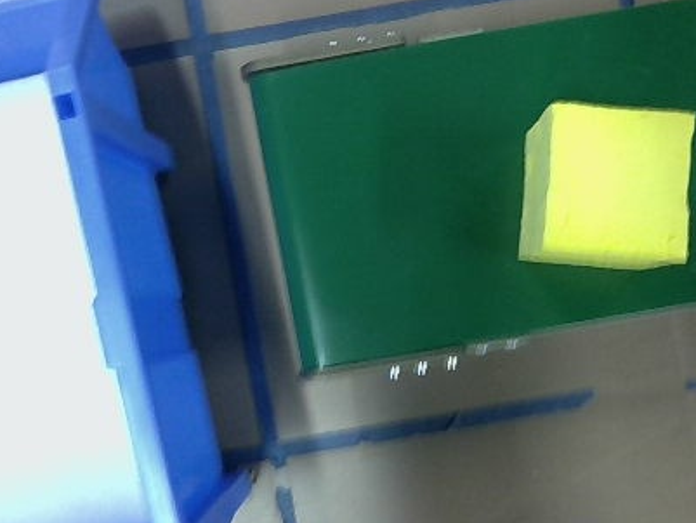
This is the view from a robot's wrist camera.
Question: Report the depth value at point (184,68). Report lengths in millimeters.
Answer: 463 mm

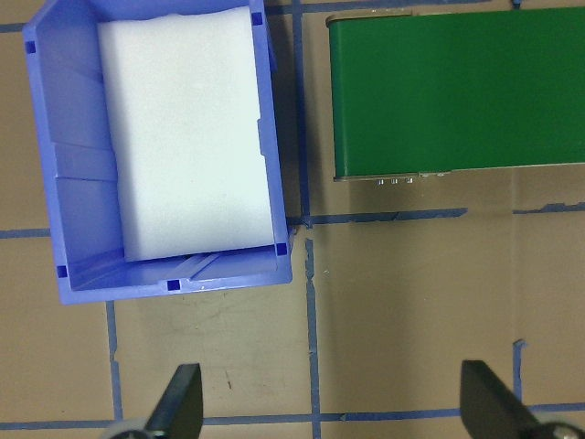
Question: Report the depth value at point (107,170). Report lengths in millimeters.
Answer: 437 mm

